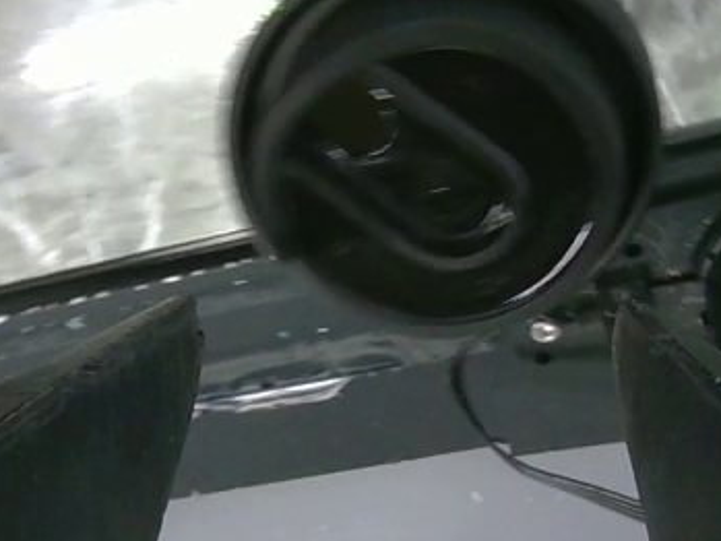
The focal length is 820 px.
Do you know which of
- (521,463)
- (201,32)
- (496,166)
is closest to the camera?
(496,166)

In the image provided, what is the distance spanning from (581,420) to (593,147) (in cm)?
20.6

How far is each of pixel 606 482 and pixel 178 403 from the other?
25.4cm

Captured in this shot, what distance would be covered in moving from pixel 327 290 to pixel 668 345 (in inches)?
2.91

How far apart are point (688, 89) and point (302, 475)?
231mm

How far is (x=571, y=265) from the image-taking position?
0.158m

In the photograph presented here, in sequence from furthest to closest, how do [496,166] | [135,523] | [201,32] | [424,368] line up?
[424,368]
[201,32]
[496,166]
[135,523]

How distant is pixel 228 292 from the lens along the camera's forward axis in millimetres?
313

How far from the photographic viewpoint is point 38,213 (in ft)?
1.005

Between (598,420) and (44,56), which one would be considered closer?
(44,56)

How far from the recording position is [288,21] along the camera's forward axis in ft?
0.483

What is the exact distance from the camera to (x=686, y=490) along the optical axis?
104 millimetres

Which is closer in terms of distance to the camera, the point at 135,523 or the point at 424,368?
the point at 135,523

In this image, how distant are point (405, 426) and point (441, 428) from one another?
1.5cm

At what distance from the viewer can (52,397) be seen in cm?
10.1

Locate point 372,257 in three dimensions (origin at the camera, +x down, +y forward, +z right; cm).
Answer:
(-0.3, 16.3, 0.3)

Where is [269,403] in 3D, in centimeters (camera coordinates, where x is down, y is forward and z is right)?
(5.4, 34.2, -3.7)

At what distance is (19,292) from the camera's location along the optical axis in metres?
0.332

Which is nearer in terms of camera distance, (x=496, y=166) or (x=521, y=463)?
(x=496, y=166)

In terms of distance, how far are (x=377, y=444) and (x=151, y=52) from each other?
0.183 metres

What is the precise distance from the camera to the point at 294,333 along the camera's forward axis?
0.320 metres

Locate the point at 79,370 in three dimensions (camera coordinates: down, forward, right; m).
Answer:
(0.013, 0.110, -0.036)

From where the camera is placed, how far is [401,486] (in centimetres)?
36.4
